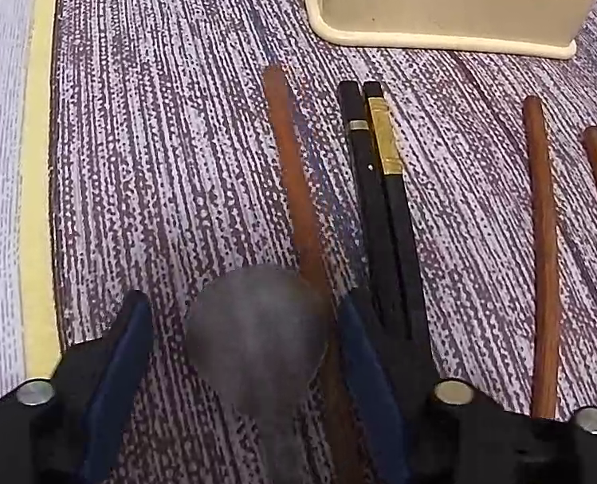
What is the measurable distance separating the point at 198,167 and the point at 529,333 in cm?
11.5

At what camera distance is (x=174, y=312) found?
0.13 meters

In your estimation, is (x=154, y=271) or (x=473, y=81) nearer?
(x=154, y=271)

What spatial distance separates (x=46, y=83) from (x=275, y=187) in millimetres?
99

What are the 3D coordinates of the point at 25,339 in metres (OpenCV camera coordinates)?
(-0.074, 0.029, 0.119)

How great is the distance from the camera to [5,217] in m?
0.14

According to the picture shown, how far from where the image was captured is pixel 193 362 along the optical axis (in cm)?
12.2

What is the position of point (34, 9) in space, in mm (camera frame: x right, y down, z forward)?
(-120, -104, 181)

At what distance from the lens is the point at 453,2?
0.561 ft

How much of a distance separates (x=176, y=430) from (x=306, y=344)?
0.04m

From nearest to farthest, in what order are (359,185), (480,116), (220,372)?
(220,372) < (359,185) < (480,116)

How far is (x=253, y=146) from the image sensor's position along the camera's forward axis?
0.16m

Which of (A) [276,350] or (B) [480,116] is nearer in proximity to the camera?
(A) [276,350]

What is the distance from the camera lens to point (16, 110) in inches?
6.09

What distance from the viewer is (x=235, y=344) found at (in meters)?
0.12

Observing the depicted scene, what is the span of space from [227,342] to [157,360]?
0.02 metres

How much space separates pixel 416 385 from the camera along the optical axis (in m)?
0.09

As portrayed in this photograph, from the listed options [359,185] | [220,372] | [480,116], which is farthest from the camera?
[480,116]

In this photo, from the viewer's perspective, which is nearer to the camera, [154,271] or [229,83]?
[154,271]

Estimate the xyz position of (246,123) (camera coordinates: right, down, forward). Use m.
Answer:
(-0.017, -0.040, 0.161)

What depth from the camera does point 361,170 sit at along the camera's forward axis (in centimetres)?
15.1

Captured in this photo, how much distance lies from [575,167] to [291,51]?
12.1cm

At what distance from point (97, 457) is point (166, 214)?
0.08 m
